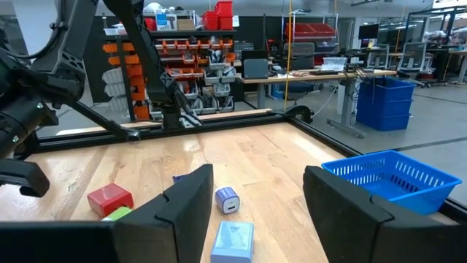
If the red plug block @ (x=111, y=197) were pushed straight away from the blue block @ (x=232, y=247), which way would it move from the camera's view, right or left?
left
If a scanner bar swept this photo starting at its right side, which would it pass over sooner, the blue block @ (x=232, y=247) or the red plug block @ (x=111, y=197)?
the blue block
